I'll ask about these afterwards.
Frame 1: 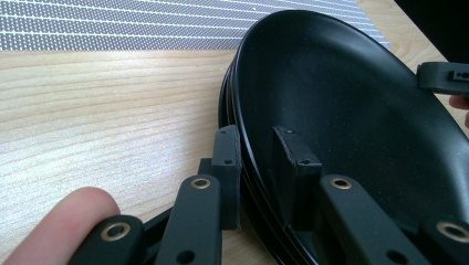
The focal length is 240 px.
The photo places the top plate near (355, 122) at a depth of 7.8 inches.
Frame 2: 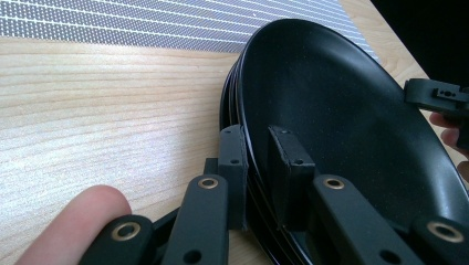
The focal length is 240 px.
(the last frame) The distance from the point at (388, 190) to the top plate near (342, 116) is 2.7 inches.
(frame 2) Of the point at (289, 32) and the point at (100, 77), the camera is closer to the point at (100, 77).
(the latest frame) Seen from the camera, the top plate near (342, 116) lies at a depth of 8.3 inches.
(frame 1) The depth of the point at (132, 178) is 4.8 inches.
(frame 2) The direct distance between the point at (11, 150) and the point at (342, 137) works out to 8.3 inches.
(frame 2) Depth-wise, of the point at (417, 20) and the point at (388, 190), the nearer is the point at (388, 190).
